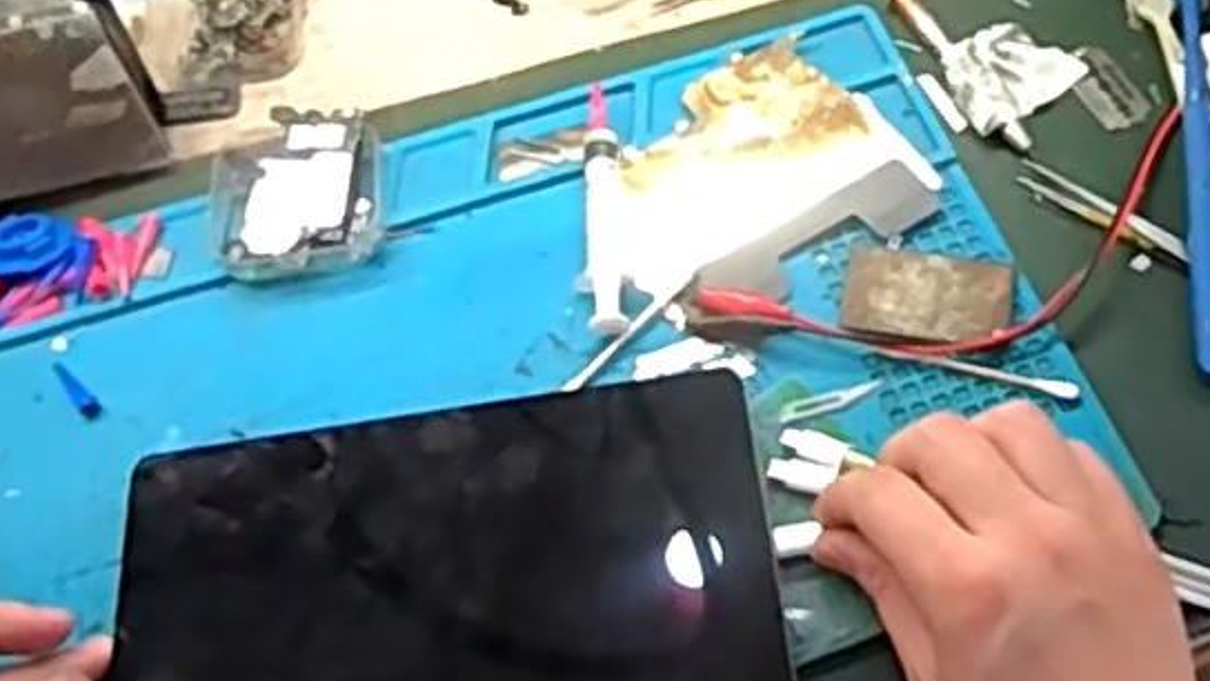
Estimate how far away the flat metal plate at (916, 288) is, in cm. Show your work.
Edge pixels: (841, 290), (1016, 310)
Real span: about 6.5 cm
Apparent span = sqrt((1016 - 841)^2 + (310 - 290)^2) = 176 px
Focal length: about 1340 px
Distance from the camera = focal length * real span / apparent span = 1340 * 6.5 / 176 = 49.5 cm
